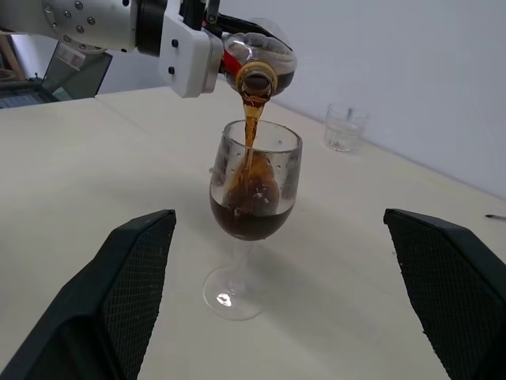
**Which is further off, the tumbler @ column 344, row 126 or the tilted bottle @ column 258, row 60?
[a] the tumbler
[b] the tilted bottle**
[a] the tumbler

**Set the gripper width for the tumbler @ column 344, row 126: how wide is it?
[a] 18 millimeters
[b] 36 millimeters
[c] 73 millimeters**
[c] 73 millimeters

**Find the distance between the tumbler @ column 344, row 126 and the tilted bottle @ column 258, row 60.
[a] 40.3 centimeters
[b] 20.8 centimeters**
[a] 40.3 centimeters

